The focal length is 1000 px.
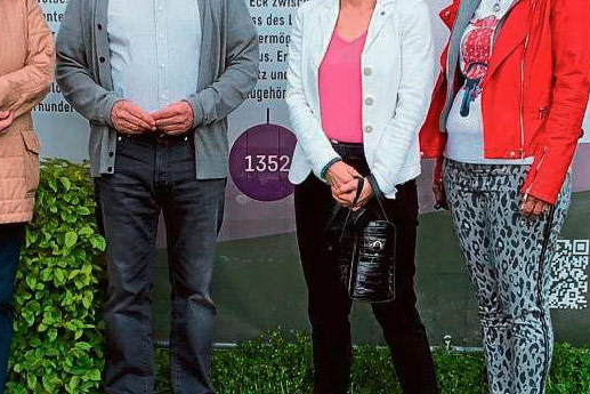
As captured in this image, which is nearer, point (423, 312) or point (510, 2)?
point (510, 2)

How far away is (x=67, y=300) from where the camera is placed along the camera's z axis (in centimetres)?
373

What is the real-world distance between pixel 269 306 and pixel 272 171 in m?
0.60

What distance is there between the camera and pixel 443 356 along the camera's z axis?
439 cm

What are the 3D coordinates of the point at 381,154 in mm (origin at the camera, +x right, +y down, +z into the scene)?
(285, -141, 3323)

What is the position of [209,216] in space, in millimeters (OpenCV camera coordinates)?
(-314, 69, 3668)

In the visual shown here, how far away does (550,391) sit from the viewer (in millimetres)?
4121

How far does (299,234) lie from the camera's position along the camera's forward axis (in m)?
3.54

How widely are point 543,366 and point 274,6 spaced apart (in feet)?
5.75

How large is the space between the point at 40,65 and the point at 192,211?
753mm

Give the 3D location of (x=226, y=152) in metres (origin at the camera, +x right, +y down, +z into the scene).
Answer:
(-0.25, -0.16, 3.64)

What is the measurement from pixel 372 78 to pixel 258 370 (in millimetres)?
1483

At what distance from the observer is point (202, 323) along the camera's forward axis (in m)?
3.77

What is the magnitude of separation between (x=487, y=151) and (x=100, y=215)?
147cm

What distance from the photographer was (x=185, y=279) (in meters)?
3.75

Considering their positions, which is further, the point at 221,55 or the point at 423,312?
the point at 423,312

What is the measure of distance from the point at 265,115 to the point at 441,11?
0.85 metres

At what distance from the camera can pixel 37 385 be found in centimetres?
386

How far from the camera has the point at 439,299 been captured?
447cm

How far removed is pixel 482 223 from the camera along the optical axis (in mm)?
3529
